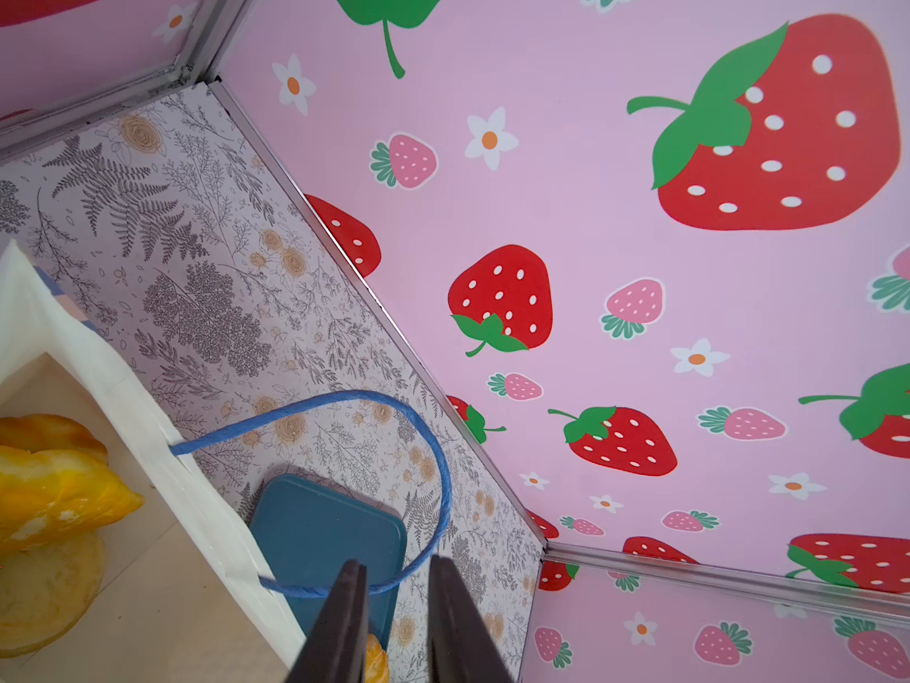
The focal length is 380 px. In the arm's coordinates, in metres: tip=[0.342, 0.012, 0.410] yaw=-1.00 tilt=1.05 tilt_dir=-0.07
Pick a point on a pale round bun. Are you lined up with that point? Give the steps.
Pale round bun: at (13, 601)
Going straight down, the gripper lands at: (192, 524)
Offset right in the picture ≈ -0.050 m
Offset up in the picture ≈ -0.055 m
Picture right, in the arm's axes = (cos(yaw), sin(yaw)) = (cos(-1.00), sin(-1.00)) = (0.540, -0.841)
Picture up, in the arm's axes = (-sin(yaw), cos(yaw)) = (0.841, 0.540)
Move = offset right · picture right + offset up · picture up = -0.050 · (0.540, -0.841) + (-0.055) · (0.841, 0.540) = (-0.073, 0.012) m
Goal = tip + move = (0.342, 0.012) + (-0.073, 0.012) = (0.269, 0.024) m
Distance to move = √((-0.073)² + 0.012²) = 0.074 m
Lined up (within 0.02 m)? 0.074 ≥ 0.02, so no
